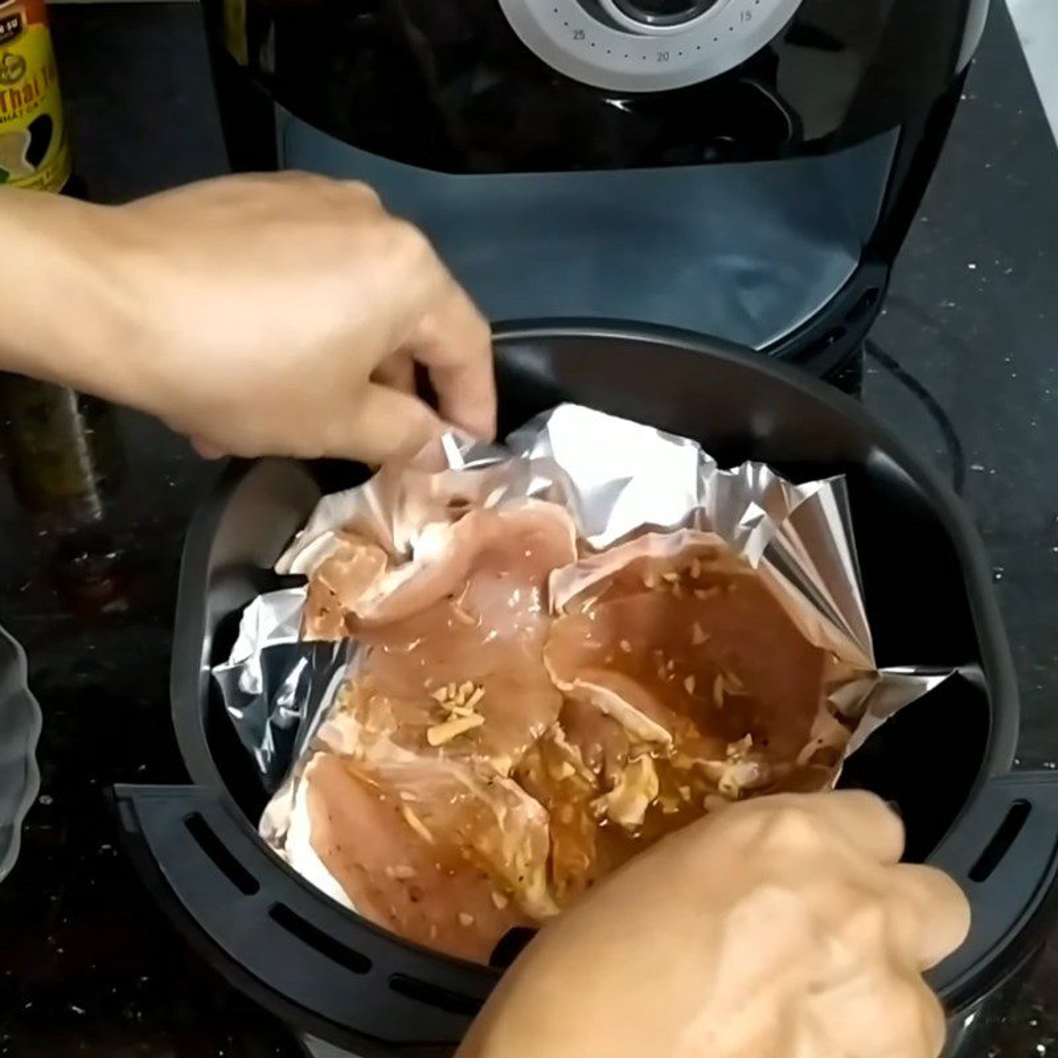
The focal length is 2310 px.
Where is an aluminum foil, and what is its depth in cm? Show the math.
Location: (605, 516)
Edge pixels: (245, 611), (848, 521)
Size in the image = sqrt((848 - 245)**2 + (611 - 521)**2) = 610 px
Real size ~ 17.6 cm
Distance = focal length * real size / size in the image = 2310 * 17.6 / 610 = 66.6 cm
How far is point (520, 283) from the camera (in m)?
0.730
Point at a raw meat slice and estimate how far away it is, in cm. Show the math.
Location: (689, 653)
Edge pixels: (560, 571), (811, 730)
Size in the image = sqrt((811 - 560)**2 + (730 - 571)**2) = 297 px
Real size ~ 8.6 cm
Distance = focal length * real size / size in the image = 2310 * 8.6 / 297 = 66.9 cm
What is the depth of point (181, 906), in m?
0.541
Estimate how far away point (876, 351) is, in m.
0.755
